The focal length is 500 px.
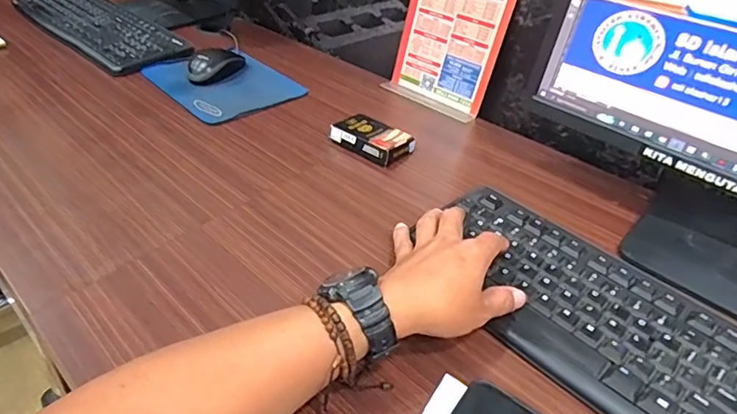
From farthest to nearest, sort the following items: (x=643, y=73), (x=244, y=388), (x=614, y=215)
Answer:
1. (x=614, y=215)
2. (x=643, y=73)
3. (x=244, y=388)

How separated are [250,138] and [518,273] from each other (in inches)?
13.95

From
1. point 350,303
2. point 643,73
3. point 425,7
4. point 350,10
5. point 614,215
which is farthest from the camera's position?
point 350,10

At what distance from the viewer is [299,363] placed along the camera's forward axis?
0.314 meters

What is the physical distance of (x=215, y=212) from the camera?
1.628 ft

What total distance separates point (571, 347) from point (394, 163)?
0.287 m

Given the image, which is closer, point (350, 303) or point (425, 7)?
point (350, 303)

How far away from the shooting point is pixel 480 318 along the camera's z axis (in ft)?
1.289

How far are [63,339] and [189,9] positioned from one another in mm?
766

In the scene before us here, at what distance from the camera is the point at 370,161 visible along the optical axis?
61.5 cm

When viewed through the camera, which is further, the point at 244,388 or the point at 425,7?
the point at 425,7

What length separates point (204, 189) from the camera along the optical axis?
0.522 m

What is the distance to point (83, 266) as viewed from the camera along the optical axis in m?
0.426

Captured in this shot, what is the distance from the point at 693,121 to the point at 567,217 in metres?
0.140

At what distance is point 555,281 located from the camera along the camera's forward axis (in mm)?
470

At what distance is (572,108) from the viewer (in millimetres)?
575

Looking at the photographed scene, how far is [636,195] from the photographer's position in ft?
2.046

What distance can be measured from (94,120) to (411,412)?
20.87 inches

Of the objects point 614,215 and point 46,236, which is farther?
point 614,215

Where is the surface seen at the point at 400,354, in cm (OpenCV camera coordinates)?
(2.3, 11.6, 40.7)

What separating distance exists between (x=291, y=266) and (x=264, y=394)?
184 mm

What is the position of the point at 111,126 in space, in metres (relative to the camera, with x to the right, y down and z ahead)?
(-0.337, -0.106, 0.610)

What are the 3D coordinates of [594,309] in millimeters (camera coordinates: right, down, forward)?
(182, 84, 450)
